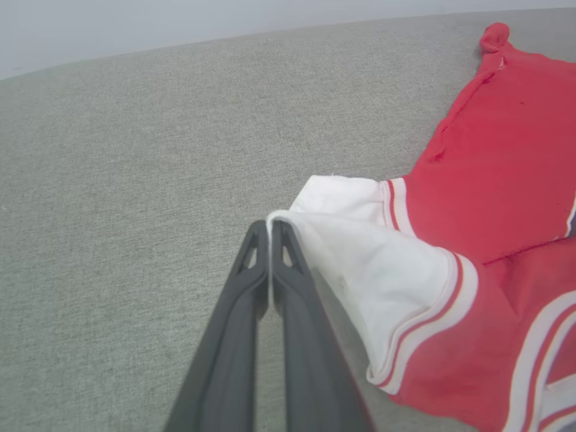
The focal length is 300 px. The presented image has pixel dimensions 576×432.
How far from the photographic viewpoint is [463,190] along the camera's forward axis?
204mm

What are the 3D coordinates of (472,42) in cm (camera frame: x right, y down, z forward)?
(22.3, -21.0, 34.2)

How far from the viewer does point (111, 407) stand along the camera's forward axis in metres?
0.152

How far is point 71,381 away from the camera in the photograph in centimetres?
15.7

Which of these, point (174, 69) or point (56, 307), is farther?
point (174, 69)

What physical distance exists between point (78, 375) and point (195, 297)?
2.91 inches

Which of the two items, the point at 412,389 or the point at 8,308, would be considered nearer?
the point at 412,389

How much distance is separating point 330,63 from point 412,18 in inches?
7.18

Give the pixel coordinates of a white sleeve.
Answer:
(375, 270)

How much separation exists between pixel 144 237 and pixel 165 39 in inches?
19.03

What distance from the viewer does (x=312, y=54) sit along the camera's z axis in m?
0.332

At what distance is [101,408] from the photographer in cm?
15.2

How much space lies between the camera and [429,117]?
258 millimetres

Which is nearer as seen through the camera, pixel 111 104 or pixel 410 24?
pixel 111 104

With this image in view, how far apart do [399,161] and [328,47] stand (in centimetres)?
19.8

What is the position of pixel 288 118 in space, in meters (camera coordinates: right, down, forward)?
(0.000, -0.088, 0.262)

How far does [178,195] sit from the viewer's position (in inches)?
8.53

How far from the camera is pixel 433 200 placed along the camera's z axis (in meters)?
0.200
